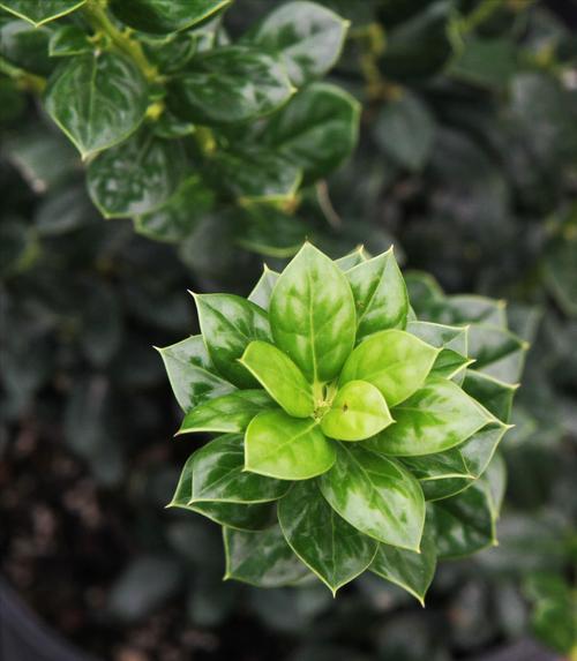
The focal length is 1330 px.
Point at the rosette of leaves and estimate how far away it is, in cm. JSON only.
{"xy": [337, 427], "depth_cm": 38.9}
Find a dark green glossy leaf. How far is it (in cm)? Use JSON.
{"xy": [313, 315], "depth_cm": 39.5}
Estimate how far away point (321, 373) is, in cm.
40.6
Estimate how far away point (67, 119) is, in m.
0.43
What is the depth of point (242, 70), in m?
0.46
